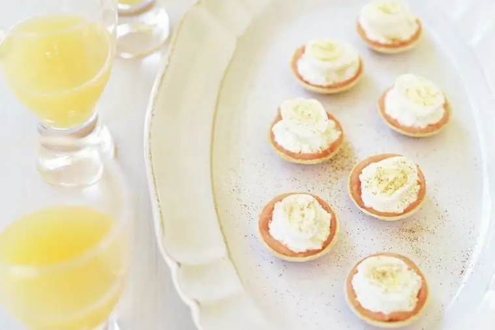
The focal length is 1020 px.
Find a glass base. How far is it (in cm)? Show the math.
Position in the image: (74, 154)
Edges: (36, 167), (112, 139)
Size in the image = √((112 - 36)² + (167 - 139)²) = 81 px
Actual size ≈ 4.8 cm
Distance from the camera = focal length · actual size / size in the image = 1020 · 4.8 / 81 = 60.4 cm
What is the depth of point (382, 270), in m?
0.554
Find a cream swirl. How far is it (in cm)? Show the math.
Position in the image: (386, 285)
Edges: (353, 276), (417, 293)
Size in the image = √((417 - 353)² + (293 - 276)²) = 66 px
Actual size ≈ 3.6 cm
Distance from the camera = focal length · actual size / size in the image = 1020 · 3.6 / 66 = 55.6 cm
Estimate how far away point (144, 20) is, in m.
0.684
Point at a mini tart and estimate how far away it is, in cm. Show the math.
Position in the image: (393, 316)
Edges: (345, 300), (428, 299)
Size in the image = √((428 - 345)² + (300 - 299)²) = 83 px
Actual size ≈ 4.4 cm
Distance from the camera = focal length · actual size / size in the image = 1020 · 4.4 / 83 = 54.1 cm
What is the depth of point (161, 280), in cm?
56.9
